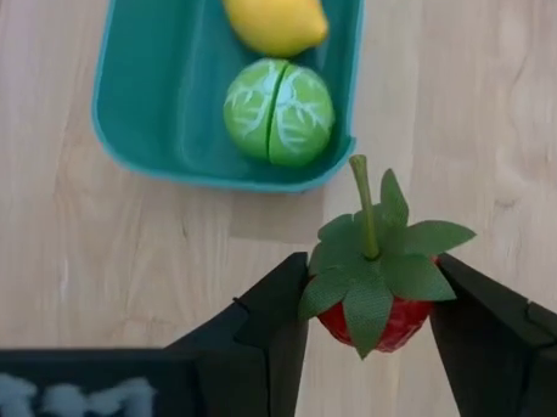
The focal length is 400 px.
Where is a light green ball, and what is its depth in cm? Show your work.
Pixel: (279, 112)
Edges: (227, 94), (332, 129)
Size in pixels = sqrt((332 - 227)**2 + (129 - 94)**2) = 111 px
Real size ~ 5.0 cm
Distance = focal length * real size / size in pixels = 400 * 5.0 / 111 = 18.0 cm
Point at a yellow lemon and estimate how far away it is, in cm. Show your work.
Pixel: (273, 12)
Edges: (228, 18), (326, 18)
Size in pixels = 326 - 228 = 98 px
Real size ~ 4.8 cm
Distance = focal length * real size / size in pixels = 400 * 4.8 / 98 = 19.6 cm
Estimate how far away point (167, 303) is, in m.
0.200
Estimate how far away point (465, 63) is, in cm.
22.8
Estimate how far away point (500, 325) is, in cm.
6.6
